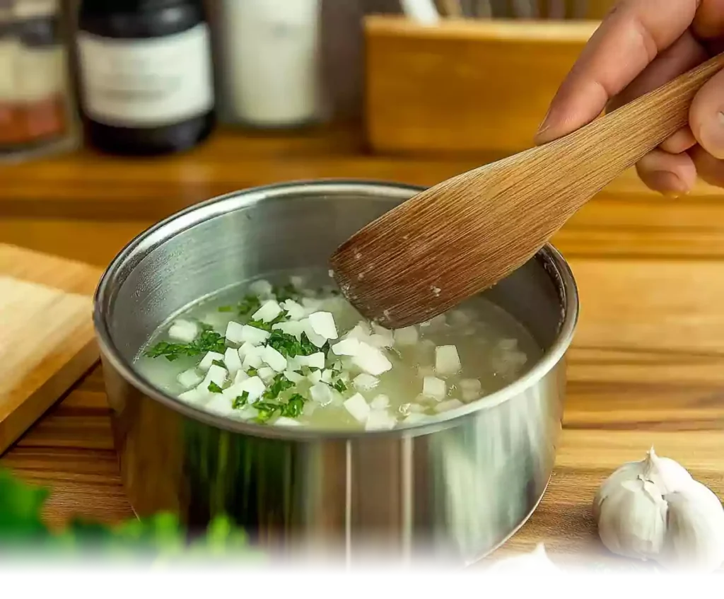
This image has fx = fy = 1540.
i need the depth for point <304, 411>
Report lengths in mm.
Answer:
around 577 mm
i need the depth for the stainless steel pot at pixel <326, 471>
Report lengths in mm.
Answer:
around 501 mm
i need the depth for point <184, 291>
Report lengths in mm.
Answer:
around 654 mm
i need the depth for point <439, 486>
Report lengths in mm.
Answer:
around 513 mm
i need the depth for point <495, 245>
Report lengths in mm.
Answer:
around 579 mm
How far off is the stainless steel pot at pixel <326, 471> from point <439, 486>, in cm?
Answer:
around 4.0 cm
